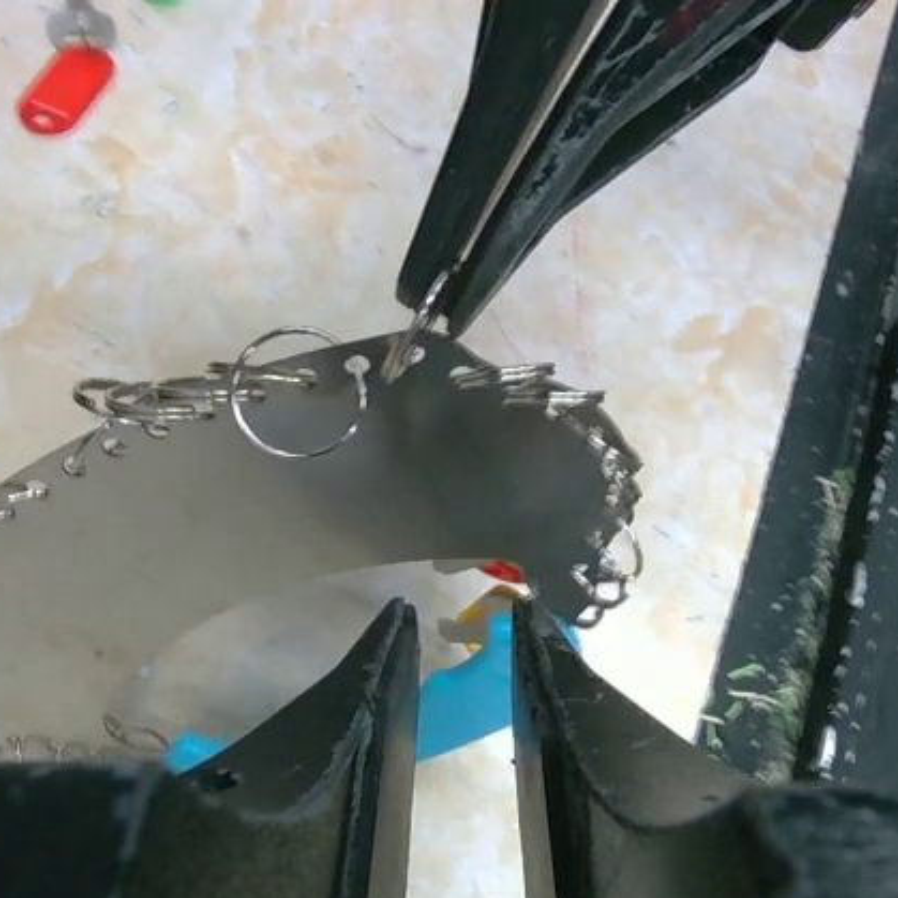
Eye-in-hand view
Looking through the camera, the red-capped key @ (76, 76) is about 32.2 cm away.
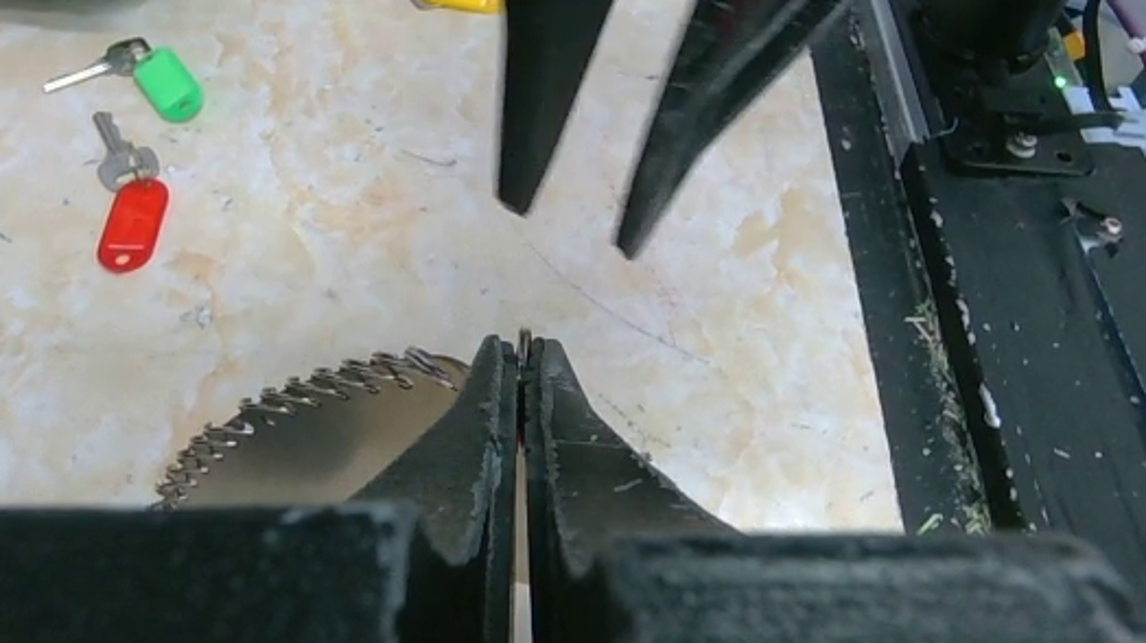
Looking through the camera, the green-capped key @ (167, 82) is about 40.4 cm away.
